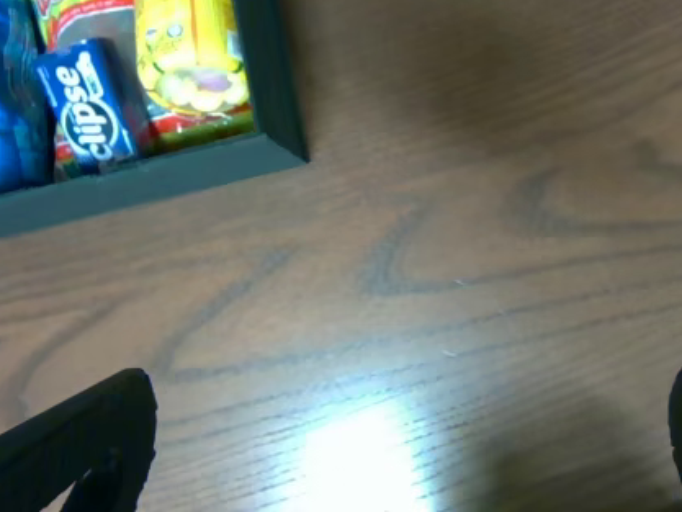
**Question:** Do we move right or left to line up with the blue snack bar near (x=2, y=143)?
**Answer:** The answer is left.

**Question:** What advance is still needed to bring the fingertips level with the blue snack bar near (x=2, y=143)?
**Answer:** 8.2 in more.

